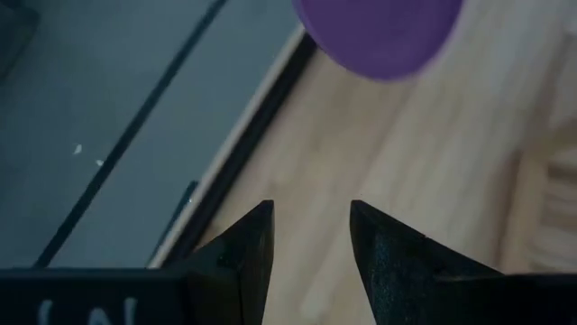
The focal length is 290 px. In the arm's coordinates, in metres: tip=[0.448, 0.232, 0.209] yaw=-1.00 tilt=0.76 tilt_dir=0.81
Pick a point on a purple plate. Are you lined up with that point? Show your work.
Purple plate: at (379, 34)
Going straight down, the gripper lands at: (347, 259)
Error right in the picture ≈ 0.045 m
Error up in the picture ≈ 0.163 m
Picture right, in the arm's axes = (cos(yaw), sin(yaw)) = (cos(-1.00), sin(-1.00)) = (0.540, -0.841)
Picture up, in the arm's axes = (-sin(yaw), cos(yaw)) = (0.841, 0.540)
Move = error right × picture right + error up × picture up = 0.045 × (0.540, -0.841) + 0.163 × (0.841, 0.540) = (0.161, 0.050) m
Goal = tip + move = (0.448, 0.232) + (0.161, 0.050) = (0.609, 0.282) m
Length of the move = √(0.161² + 0.050²) = 0.169 m
Lined up (within 0.02 m)? 0.169 ≥ 0.02, so no
